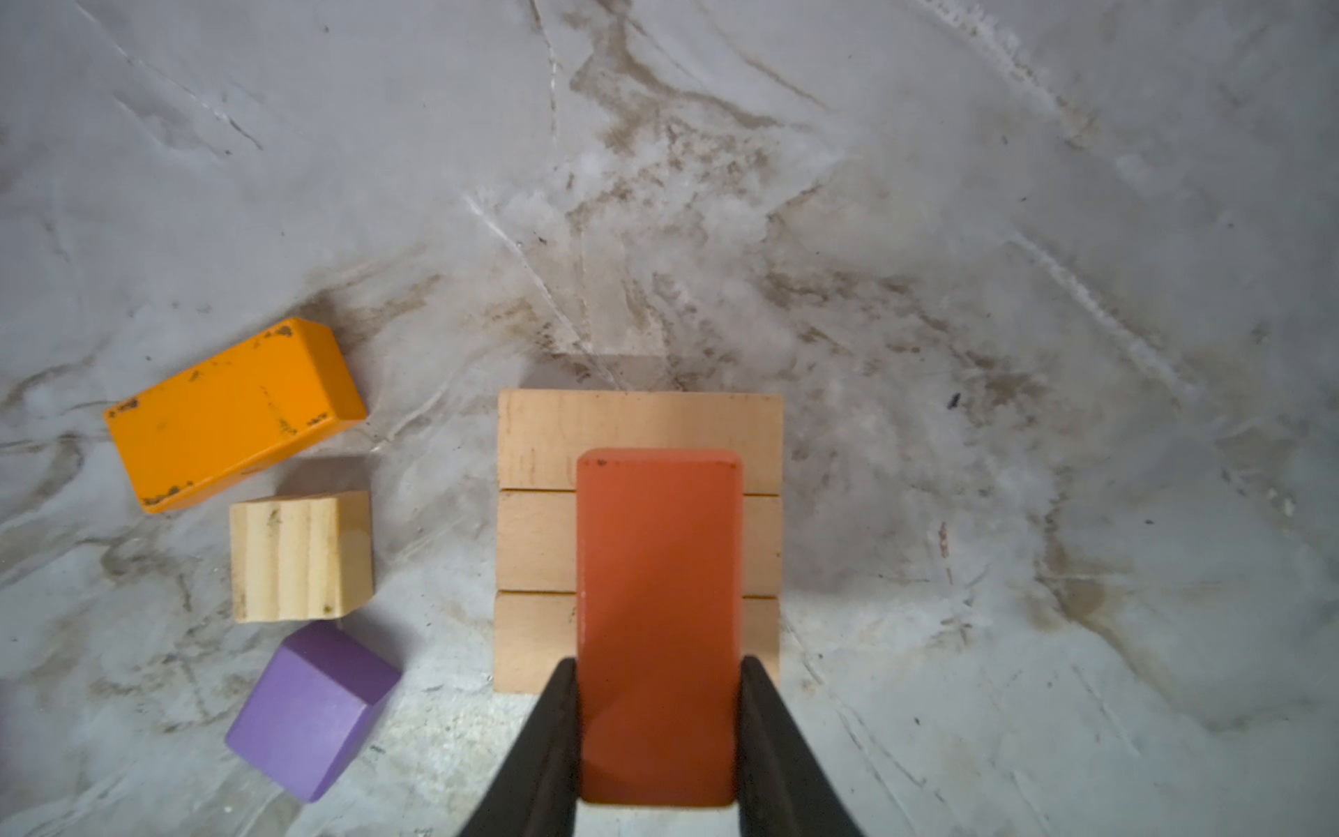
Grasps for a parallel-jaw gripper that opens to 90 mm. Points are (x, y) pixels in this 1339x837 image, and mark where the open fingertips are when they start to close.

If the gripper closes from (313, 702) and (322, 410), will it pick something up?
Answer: No

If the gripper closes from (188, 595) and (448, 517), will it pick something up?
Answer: Yes

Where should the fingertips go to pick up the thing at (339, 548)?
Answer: [[225, 550], [406, 543]]

